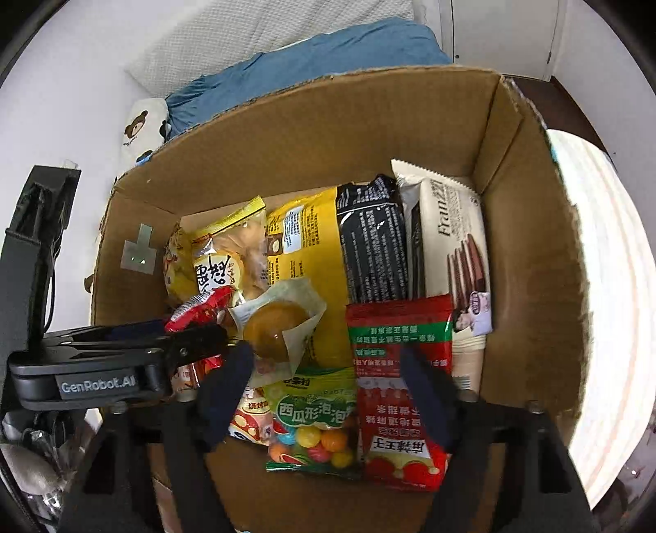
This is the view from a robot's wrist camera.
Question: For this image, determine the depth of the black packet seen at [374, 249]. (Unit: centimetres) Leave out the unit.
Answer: 16.1

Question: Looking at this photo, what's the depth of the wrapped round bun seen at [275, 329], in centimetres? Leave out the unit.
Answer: 16.0

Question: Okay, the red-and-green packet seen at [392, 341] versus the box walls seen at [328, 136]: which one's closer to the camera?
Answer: red-and-green packet

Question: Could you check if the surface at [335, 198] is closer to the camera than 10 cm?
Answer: no

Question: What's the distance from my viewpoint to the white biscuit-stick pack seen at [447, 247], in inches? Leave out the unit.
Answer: 5.5

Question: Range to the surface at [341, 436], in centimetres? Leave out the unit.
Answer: 14.5

